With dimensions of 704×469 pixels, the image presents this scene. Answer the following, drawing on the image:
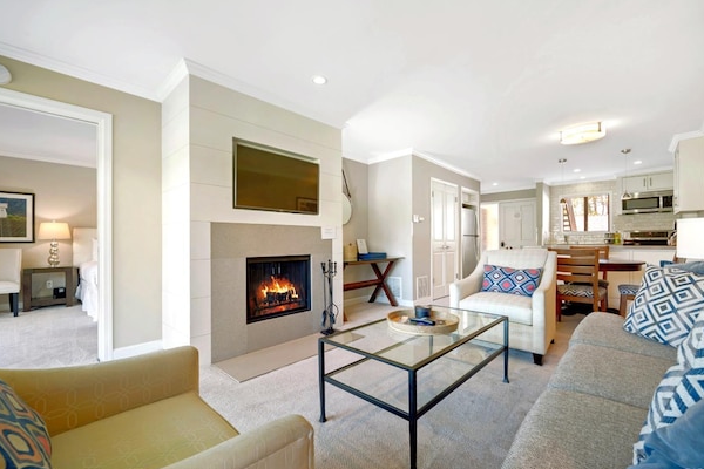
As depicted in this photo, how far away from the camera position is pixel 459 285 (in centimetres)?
279

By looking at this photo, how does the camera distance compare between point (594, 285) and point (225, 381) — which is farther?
point (594, 285)

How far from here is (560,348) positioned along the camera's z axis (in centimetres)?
268

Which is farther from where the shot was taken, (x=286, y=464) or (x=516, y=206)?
(x=516, y=206)

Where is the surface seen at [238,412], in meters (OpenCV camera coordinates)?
(-0.69, 1.08, 1.79)

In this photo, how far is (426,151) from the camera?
15.9ft

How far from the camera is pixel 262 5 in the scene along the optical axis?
184cm

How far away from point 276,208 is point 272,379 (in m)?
1.54

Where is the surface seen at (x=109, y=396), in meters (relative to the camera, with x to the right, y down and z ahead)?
(-0.87, 0.58, 1.06)

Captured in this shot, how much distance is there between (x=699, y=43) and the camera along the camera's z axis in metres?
2.21

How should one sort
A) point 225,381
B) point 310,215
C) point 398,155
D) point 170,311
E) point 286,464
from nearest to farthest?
point 286,464 → point 225,381 → point 170,311 → point 310,215 → point 398,155

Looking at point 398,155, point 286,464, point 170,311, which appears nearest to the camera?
point 286,464

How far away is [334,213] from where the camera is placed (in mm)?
3487

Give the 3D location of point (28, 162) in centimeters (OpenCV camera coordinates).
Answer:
(-478, -106, 443)

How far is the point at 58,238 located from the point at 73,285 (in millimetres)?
770

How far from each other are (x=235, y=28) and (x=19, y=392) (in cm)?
220

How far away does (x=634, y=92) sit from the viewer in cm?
293

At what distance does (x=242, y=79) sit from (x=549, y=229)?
24.6 feet

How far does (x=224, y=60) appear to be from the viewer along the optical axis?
2.36 metres

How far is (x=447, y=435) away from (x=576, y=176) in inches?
283

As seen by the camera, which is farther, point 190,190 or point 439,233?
point 439,233

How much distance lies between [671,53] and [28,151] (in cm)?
741

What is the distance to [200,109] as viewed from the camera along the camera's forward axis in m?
2.47
